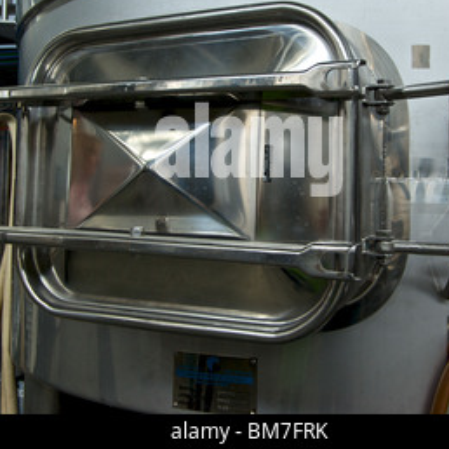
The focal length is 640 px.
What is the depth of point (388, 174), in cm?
90.0
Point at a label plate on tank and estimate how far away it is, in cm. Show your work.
Location: (214, 383)
Endpoints: (173, 378), (256, 388)
Apparent size = √((256 - 173)² + (388 - 378)²) = 84 px
Actual size ≈ 12.5 cm
Depth = focal length · actual size / apparent size = 640 · 12.5 / 84 = 95.2 cm
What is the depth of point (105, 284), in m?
1.000
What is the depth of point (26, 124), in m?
1.011
